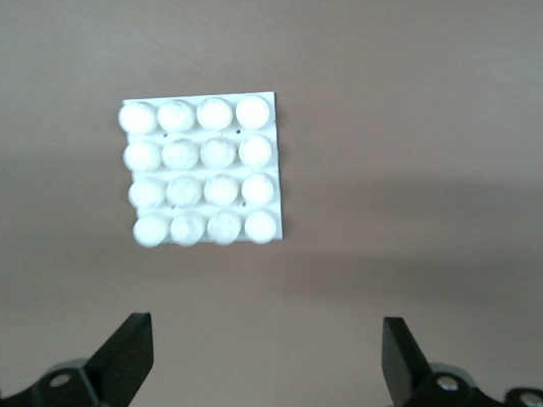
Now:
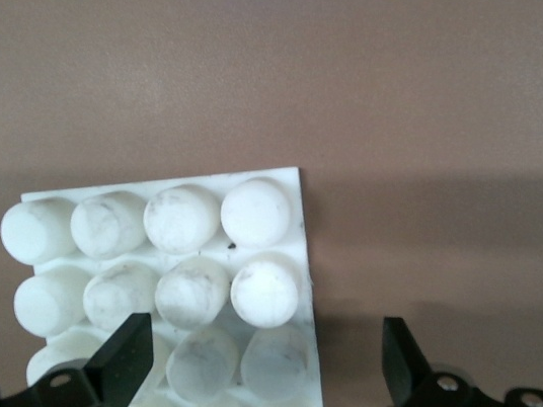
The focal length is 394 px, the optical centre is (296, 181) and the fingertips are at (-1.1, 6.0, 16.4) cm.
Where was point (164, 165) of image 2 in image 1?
[203, 87]
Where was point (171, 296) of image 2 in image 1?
[209, 151]
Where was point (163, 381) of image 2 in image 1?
[201, 198]
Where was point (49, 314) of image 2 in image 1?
[143, 160]
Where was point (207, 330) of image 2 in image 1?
[225, 169]
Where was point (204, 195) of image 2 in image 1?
[227, 103]
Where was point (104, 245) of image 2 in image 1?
[176, 124]
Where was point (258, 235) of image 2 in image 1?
[253, 122]
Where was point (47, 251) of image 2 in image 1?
[144, 128]
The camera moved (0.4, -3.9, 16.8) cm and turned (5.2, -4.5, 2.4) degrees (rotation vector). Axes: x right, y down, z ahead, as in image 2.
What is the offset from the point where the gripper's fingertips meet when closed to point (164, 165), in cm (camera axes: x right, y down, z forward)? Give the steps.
Match in image 1: (203, 87)
Lens distortion: small
Corrected for the turn = (203, 87) rotated by (-5.2, 4.5, -2.4) degrees = (233, 128)
Parallax in x = 233 - 164 = 69 px
Pixels from centre = 233 - 296 = -63 px
Depth = (focal length * move right - pixels from centre * move ahead) / parallax = (394 * 0.4 - (-63) * 16.8) / 69 = (157.6 - (-1058.4)) / 69 = 1216 / 69 = 17.6 cm
Right of the camera = (x - centre x) * depth / focal length = (164 - 296) * 17.6 / 394 = -5.9 cm
Down from the camera = (y - centre y) * depth / focal length = (165 - 181) * 17.6 / 394 = -0.7 cm
Offset = (right, down, depth) - fingertips = (-5.9, -0.7, 17.6) - (-1.1, 6.0, 16.4) = (-4.8, -6.7, 1.2) cm
Between the fingers? no
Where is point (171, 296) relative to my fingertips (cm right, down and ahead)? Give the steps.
Match in image 1: (209, 151)
Lens distortion: small
Corrected for the turn = (209, 151) rotated by (-5.2, 4.5, -2.4) degrees = (241, 190)
Parallax in y = 190 - 296 = -106 px
Pixels from centre = 190 - 181 = 9 px
Depth = (focal length * move down - pixels from centre * move ahead) / parallax = (394 * (-3.9) - 9 * 16.8) / (-106) = (-1536.6 - 151.2) / (-106) = -1687.8 / (-106) = 15.9 cm
Right of the camera = (x - centre x) * depth / focal length = (171 - 296) * 15.9 / 394 = -5.0 cm
Down from the camera = (y - centre y) * depth / focal length = (296 - 181) * 15.9 / 394 = 4.6 cm
Offset = (right, down, depth) - fingertips = (-5.0, 4.6, 15.9) - (-1.1, 6.0, 16.4) = (-3.9, -1.4, -0.5) cm
Between the fingers? maybe
